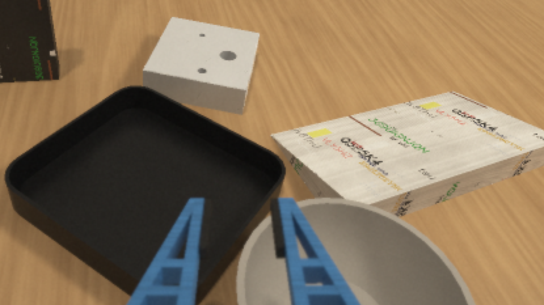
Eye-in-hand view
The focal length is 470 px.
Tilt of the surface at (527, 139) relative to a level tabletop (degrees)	16
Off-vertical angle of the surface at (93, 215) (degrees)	90
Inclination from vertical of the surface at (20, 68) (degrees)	0
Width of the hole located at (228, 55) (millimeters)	11
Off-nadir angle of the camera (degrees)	46
